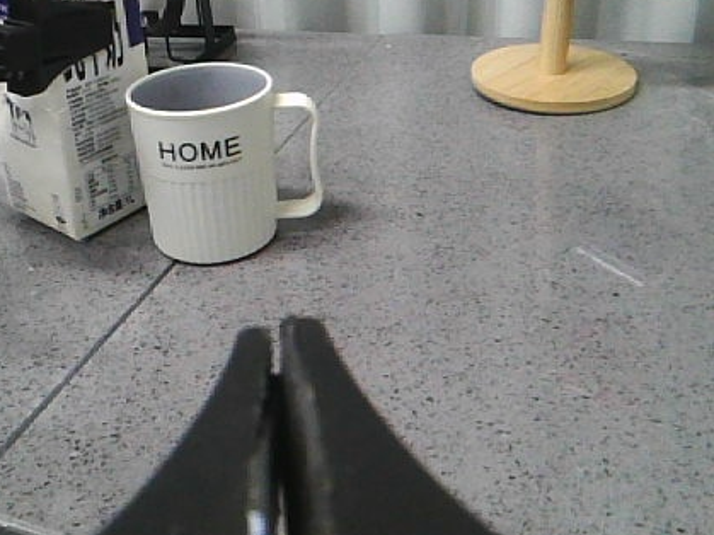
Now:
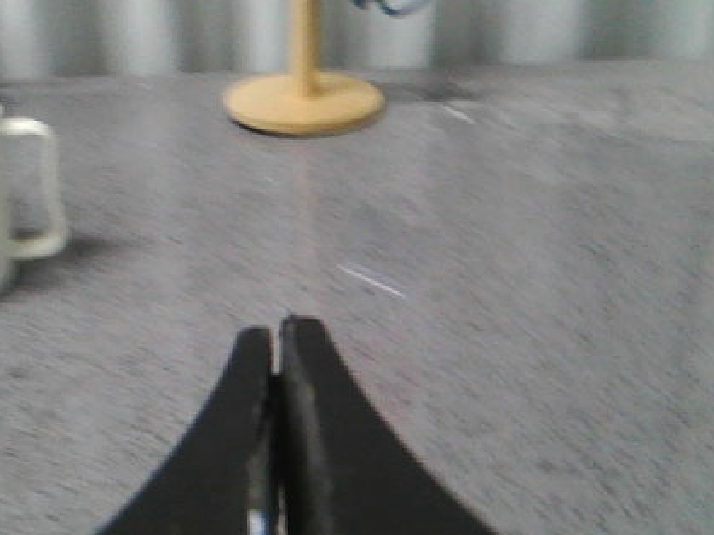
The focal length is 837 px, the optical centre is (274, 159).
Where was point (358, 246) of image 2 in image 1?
[604, 241]
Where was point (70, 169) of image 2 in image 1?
[320, 130]
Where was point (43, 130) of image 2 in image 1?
[307, 103]
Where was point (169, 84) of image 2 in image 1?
[414, 46]
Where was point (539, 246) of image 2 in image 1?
out of view
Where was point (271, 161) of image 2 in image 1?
[514, 138]
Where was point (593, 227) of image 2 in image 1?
out of view
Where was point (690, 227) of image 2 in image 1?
out of view
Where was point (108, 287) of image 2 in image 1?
[359, 254]
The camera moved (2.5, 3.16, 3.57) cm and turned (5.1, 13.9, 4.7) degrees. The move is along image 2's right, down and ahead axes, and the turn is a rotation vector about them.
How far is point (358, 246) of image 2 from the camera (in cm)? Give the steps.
Same point in image 1: (604, 241)
Lens distortion: small
Corrected for the turn = (604, 241) rotated by (-5.1, -13.9, -4.7) degrees = (396, 292)
Disparity in y = 292 − 246 = 46 px
Pixels from centre = 292 − 159 = 133 px
Depth = (focal length × move down − pixels from centre × move ahead) / disparity = (837 × 3.16 − 133 × 3.57) / 46 = (2644.92 − 474.81) / 46 = 2170.11 / 46 = 47.2 cm
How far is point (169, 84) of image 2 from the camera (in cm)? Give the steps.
Same point in image 1: (414, 46)
Lens distortion: small
Corrected for the turn = (414, 46) rotated by (-5.1, -13.9, -4.7) degrees = (203, 120)
Disparity in y = 120 − 84 = 36 px
Pixels from centre = 120 − 159 = -39 px
Depth = (focal length × move down − pixels from centre × move ahead) / disparity = (837 × 3.16 − (-39) × 3.57) / 36 = (2644.92 − (-139.23)) / 36 = 2784.15 / 36 = 77.3 cm
